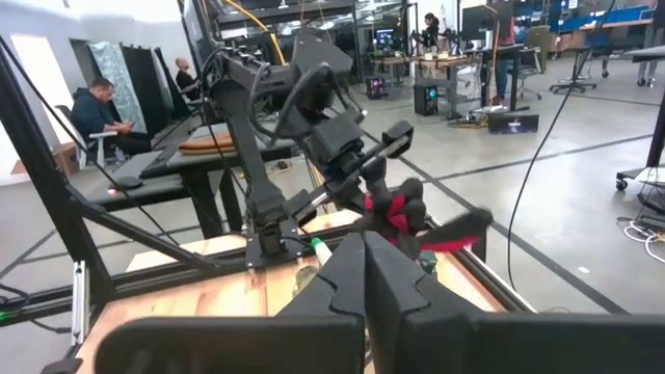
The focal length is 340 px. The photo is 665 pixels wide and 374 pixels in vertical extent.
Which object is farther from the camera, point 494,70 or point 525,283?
point 494,70

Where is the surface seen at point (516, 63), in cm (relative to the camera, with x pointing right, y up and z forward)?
(251.3, 167.6, 447.2)

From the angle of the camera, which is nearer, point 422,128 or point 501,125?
point 501,125

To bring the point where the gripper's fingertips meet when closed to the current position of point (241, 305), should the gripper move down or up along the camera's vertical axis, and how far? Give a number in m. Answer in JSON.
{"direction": "down", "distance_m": 0.205}

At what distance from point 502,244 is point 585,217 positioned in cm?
68.0

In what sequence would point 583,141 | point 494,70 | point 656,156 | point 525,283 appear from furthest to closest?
point 494,70 → point 583,141 → point 656,156 → point 525,283

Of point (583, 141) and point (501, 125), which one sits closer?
point (583, 141)

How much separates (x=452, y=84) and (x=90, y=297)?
538.3 cm

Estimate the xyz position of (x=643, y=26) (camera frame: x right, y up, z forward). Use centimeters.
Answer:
(502.5, 259.6, 534.2)

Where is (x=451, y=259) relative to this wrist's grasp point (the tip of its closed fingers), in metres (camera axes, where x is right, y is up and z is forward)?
(0.240, -0.126, 0.580)

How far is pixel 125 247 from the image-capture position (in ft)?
8.983

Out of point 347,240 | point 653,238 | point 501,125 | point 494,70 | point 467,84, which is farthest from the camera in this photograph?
point 467,84

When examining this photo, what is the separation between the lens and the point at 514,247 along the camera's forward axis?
2091mm

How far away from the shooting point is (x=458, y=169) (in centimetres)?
333.6

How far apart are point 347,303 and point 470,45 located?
18.436ft

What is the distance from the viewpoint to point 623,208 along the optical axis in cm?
231.7

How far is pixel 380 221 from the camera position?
38.9cm

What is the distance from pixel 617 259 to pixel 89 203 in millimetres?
2439

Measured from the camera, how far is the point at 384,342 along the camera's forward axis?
0.250ft

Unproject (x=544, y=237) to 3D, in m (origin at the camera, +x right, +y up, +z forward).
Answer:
(1.388, -0.313, 2.148)

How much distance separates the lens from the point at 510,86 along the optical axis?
492.7cm

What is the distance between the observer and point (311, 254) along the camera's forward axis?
2.506ft

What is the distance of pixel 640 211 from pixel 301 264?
2.638 meters

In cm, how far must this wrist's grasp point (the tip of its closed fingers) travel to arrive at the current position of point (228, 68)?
59.7

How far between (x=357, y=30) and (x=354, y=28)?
14.5 centimetres

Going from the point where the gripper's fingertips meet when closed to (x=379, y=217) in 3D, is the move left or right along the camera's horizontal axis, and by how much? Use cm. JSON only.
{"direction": "right", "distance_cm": 4.7}

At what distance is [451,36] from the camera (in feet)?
17.193
